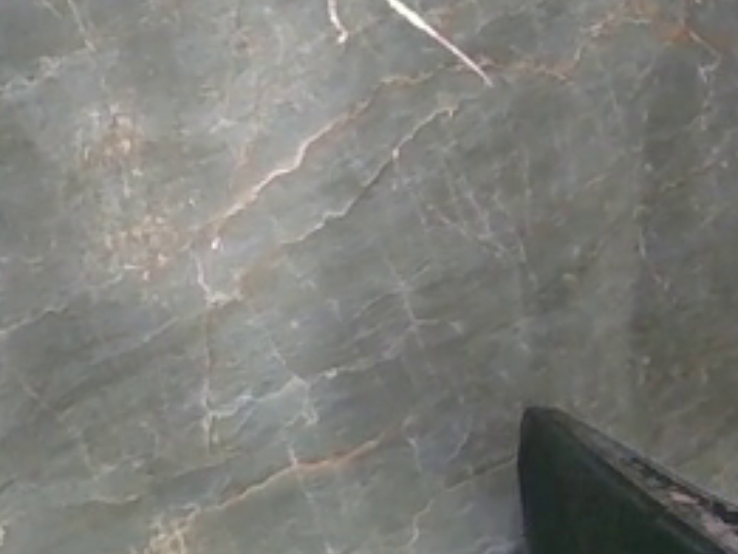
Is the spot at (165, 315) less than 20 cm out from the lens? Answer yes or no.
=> no
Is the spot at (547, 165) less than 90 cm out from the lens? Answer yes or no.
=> yes
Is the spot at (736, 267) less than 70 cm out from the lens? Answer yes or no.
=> yes
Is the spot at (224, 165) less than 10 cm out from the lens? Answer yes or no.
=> no
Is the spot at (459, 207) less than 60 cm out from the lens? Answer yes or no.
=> yes
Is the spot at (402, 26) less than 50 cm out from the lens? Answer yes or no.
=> yes
